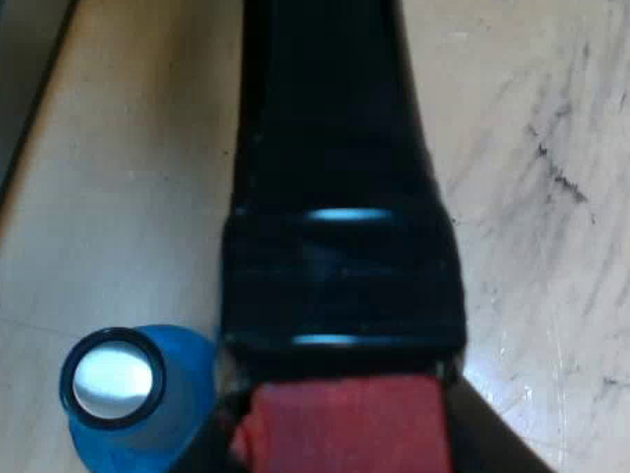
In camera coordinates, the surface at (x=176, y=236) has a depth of 27.6 centimetres.
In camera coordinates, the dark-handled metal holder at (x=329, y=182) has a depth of 9.9 centimetres.
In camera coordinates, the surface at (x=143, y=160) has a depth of 28.5 centimetres.
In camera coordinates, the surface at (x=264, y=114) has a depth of 10.6 centimetres.
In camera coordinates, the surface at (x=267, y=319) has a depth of 8.8 centimetres.
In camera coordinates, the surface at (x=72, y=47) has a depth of 29.8 centimetres.
